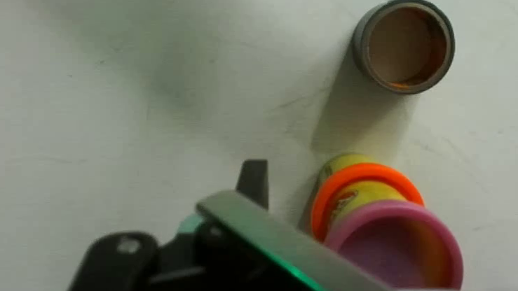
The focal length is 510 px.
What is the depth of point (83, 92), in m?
0.265
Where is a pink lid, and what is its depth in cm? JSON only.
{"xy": [390, 237], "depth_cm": 18.7}
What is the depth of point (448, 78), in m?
0.276
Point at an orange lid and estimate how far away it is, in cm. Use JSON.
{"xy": [359, 172], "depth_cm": 22.6}
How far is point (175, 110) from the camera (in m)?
0.269
